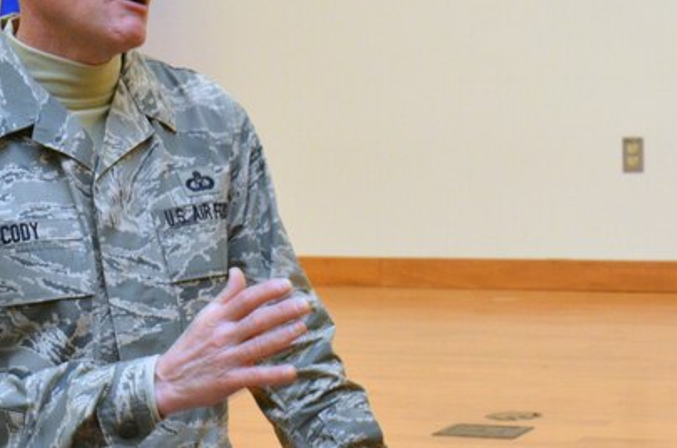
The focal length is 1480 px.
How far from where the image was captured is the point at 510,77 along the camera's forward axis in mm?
5759

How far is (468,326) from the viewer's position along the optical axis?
480cm

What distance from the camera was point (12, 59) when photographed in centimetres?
181

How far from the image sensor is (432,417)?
10.9 feet

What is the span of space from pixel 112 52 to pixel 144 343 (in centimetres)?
36

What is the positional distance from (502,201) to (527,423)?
265cm

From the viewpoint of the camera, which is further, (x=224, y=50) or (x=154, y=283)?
(x=224, y=50)

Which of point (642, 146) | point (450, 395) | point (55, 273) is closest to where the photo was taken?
point (55, 273)

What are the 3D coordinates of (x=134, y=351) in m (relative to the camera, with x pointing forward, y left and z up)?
(1.78, 0.24, -0.15)

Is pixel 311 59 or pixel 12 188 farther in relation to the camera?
pixel 311 59

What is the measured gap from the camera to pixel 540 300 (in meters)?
5.46

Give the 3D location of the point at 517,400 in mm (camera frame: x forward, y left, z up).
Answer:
(3513, -425, -421)

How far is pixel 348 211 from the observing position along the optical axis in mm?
6095

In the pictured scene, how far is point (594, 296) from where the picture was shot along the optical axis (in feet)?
18.2

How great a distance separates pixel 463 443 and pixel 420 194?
2.98 m

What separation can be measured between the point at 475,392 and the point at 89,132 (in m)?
1.98

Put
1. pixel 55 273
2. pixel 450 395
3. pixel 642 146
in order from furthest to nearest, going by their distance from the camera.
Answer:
pixel 642 146, pixel 450 395, pixel 55 273

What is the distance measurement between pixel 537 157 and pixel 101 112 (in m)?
4.02

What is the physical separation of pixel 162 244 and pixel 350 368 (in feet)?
7.51

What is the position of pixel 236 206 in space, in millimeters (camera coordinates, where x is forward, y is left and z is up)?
(1943, 131, 23)

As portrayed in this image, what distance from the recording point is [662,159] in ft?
18.1

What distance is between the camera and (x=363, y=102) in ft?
19.8
